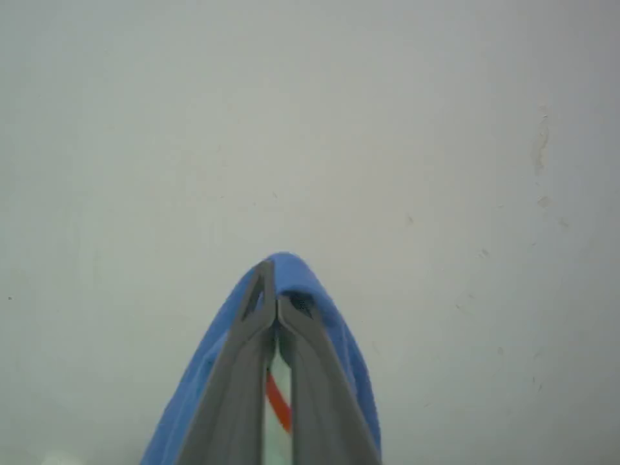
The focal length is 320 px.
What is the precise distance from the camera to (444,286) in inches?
18.77

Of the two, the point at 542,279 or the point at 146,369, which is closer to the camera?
the point at 542,279

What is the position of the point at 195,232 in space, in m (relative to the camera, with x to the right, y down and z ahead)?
(-0.172, 0.000, 0.467)

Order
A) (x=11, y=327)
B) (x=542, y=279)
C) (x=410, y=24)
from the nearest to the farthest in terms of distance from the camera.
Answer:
(x=410, y=24) < (x=542, y=279) < (x=11, y=327)

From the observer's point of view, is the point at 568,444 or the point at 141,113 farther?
the point at 568,444

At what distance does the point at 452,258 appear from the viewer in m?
0.46

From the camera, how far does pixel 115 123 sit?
0.43 meters

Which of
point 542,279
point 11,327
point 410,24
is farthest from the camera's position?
point 11,327

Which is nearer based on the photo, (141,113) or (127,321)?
(141,113)

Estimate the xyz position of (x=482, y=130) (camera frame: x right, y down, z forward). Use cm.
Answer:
(22.1, -13.1, 41.9)

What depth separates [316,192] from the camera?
1.466 feet

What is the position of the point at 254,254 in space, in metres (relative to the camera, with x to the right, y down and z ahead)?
(-0.084, 0.033, 0.474)

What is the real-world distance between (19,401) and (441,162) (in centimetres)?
89.4

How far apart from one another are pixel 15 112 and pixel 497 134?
677 millimetres

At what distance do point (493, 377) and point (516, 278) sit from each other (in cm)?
16.9

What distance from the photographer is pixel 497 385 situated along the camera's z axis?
0.52 meters

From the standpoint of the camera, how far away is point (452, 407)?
53.6 centimetres

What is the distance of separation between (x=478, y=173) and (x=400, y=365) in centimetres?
31.1

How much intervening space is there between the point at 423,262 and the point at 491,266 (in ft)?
0.30

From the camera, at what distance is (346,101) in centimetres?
41.5

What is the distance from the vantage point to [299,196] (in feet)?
1.47

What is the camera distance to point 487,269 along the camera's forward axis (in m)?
0.47

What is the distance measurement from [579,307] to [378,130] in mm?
387
